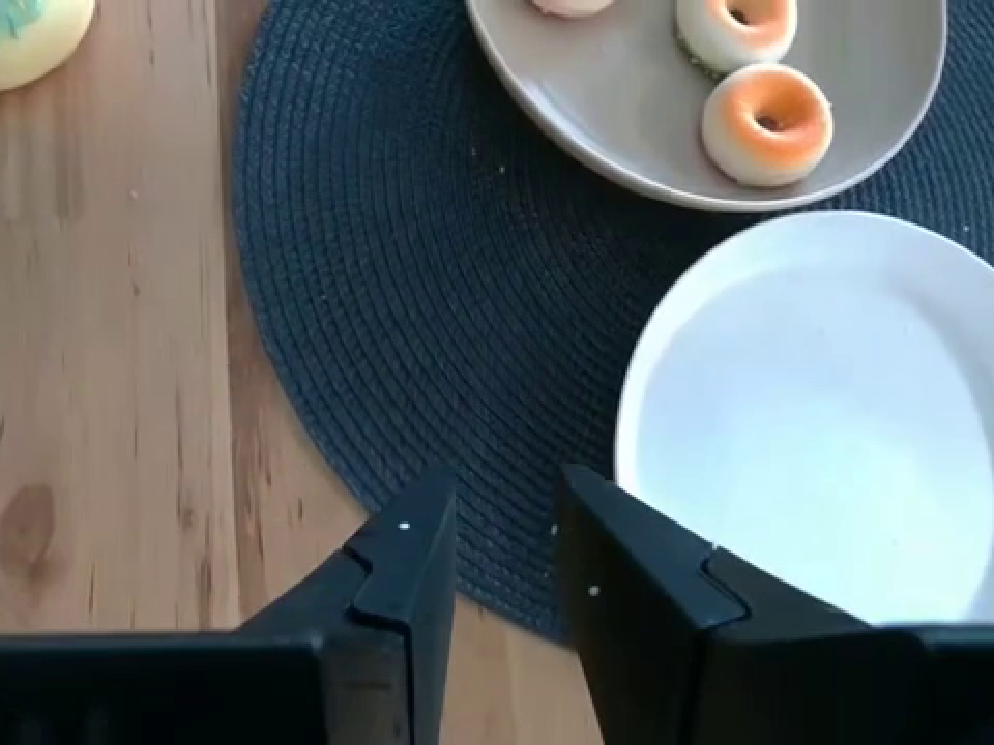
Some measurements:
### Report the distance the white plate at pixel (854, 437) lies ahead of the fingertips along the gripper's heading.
Around 5.4 in.

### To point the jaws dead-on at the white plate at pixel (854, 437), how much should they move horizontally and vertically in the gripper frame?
5.7 in to the right, 2.3 in down.

